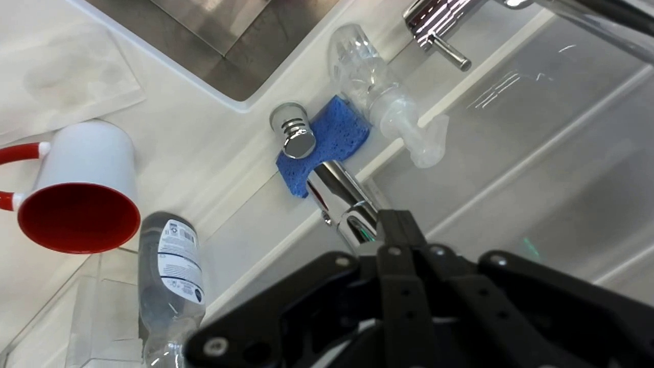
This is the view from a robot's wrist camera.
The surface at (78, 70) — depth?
34.0 cm
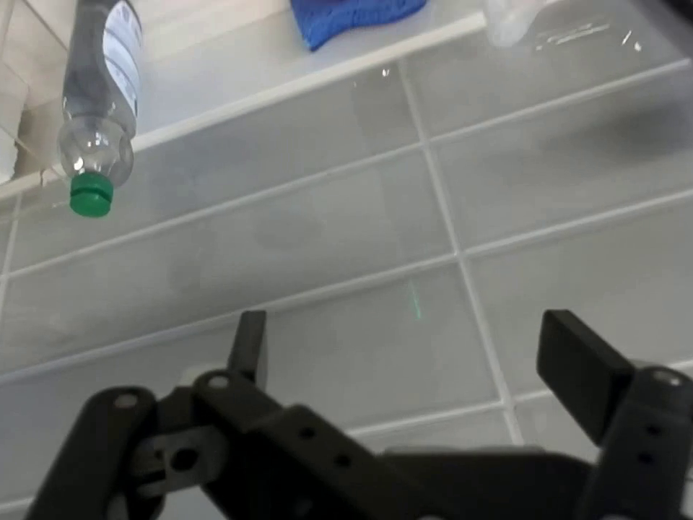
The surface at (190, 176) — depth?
47.7 cm
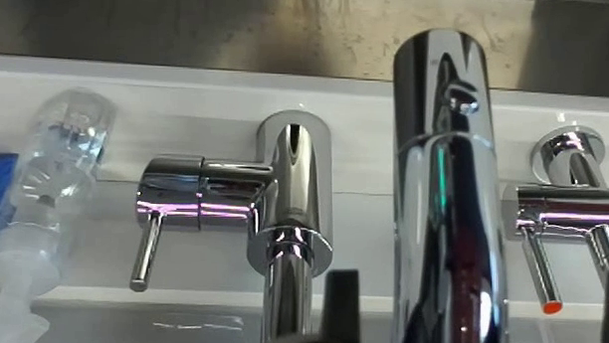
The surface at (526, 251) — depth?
46.7 cm
